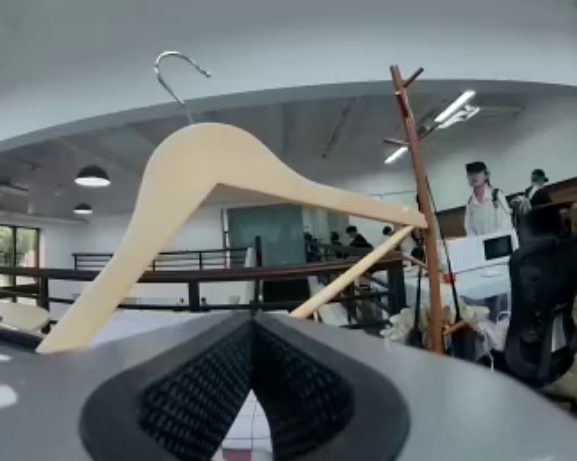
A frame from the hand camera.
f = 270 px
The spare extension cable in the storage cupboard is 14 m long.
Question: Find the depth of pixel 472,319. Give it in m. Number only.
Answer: 0.83

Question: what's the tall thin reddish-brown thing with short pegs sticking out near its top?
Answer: It's a wooden coat rack.

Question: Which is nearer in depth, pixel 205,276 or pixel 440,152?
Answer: pixel 205,276

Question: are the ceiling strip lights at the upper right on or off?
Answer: They're on

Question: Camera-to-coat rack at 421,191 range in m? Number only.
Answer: 0.79

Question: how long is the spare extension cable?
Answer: 14 m

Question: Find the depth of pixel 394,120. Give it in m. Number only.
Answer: 5.02

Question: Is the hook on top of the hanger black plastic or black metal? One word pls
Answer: Silver

